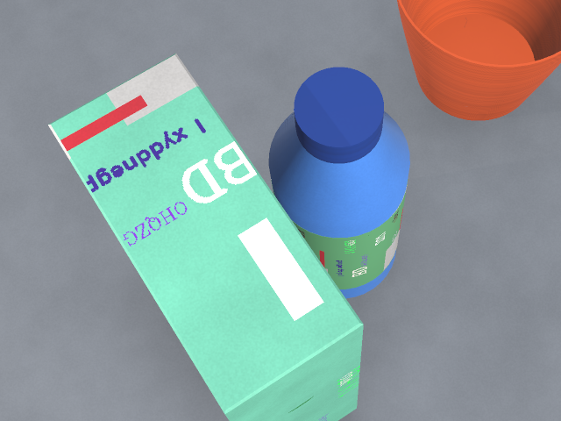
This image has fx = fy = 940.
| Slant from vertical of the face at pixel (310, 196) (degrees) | 26 |
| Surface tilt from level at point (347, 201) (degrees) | 64 |
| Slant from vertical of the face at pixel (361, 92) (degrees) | 90 |
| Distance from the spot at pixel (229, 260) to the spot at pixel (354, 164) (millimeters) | 63 |
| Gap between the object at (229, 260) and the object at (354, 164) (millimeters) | 9 |
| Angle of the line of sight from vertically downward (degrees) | 22 |
